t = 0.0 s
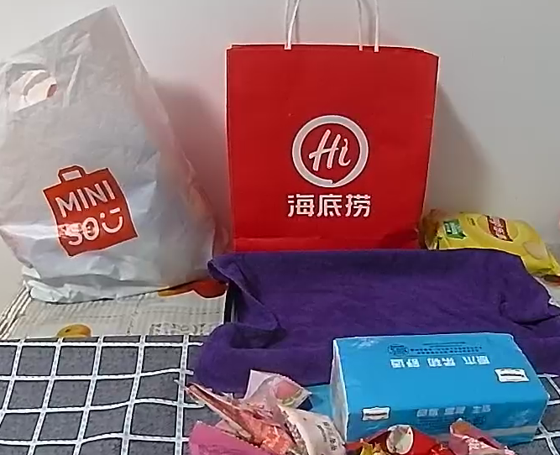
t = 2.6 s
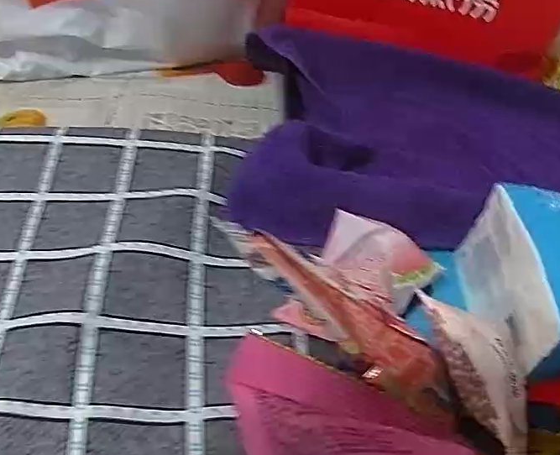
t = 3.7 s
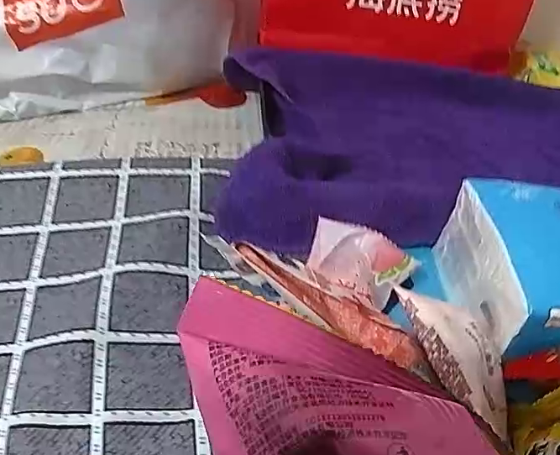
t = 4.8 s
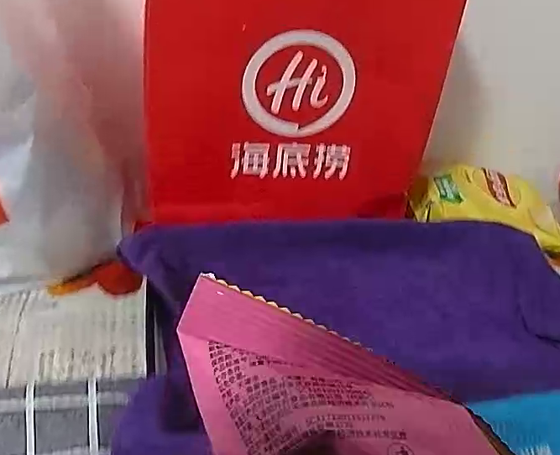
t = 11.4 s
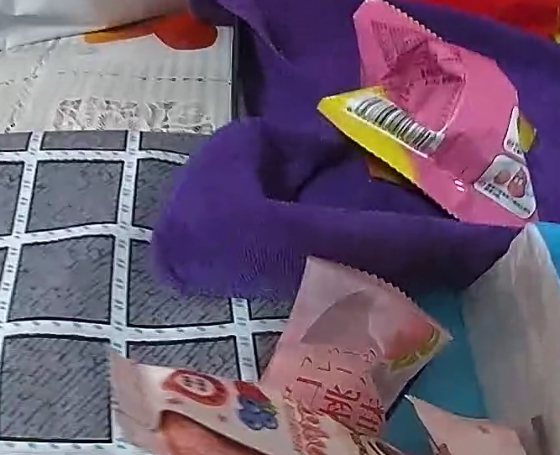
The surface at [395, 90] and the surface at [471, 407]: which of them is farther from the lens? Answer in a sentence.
The surface at [395, 90] is more distant.

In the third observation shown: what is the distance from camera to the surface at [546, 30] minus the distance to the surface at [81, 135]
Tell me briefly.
Looks like 6.2 inches.

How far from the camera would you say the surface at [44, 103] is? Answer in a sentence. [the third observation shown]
The camera is 15.1 inches from the surface at [44, 103].

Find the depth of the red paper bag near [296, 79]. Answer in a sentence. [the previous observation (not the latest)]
The camera is 14.7 inches from the red paper bag near [296, 79].

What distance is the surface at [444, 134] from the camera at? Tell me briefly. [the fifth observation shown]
Roughly 7.4 inches.

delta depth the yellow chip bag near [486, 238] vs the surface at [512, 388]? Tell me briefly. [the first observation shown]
Close to 11.9 inches.

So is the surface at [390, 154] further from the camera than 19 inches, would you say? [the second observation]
No.

